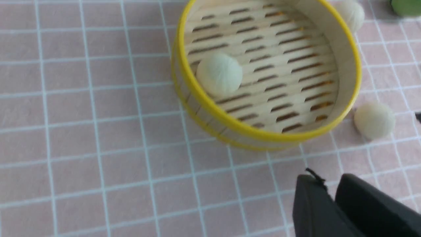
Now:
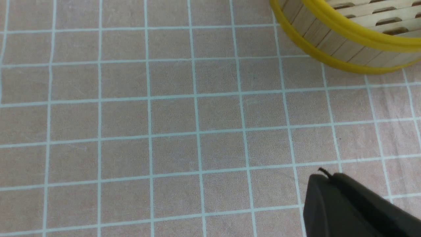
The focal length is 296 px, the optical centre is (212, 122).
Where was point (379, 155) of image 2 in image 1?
[281, 227]
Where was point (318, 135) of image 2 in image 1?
[227, 215]
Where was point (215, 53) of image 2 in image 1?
[125, 144]
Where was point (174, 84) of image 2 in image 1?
[82, 181]
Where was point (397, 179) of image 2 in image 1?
out of view
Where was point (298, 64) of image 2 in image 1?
[206, 146]
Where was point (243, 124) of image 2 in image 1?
[155, 212]
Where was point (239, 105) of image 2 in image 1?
[151, 195]
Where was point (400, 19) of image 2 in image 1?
[291, 106]
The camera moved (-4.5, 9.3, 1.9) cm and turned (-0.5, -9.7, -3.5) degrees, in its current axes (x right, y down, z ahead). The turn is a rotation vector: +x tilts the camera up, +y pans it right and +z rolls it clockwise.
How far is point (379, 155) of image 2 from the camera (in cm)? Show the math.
In image 1: (281, 227)
Lens distortion: small
Corrected for the turn = (281, 227) rotated by (0.5, 9.7, 3.5) degrees = (329, 236)
Shift in y = 236 - 155 = 81 px
Pixels from centre = 236 - 122 = 114 px
Depth = (focal length * move down - pixels from centre * move ahead) / shift = (296 * 9.3 - 114 * 1.9) / 81 = (2752.8 - 216.6) / 81 = 2536.2 / 81 = 31.3 cm
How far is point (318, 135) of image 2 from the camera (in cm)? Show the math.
In image 1: (227, 215)
Lens distortion: small
Corrected for the turn = (227, 215) rotated by (0.5, 9.7, 3.5) degrees = (272, 216)
Shift in y = 216 - 135 = 81 px
Pixels from centre = 216 - 122 = 94 px
Depth = (focal length * move down - pixels from centre * move ahead) / shift = (296 * 9.3 - 94 * 1.9) / 81 = (2752.8 - 178.6) / 81 = 2574.2 / 81 = 31.8 cm
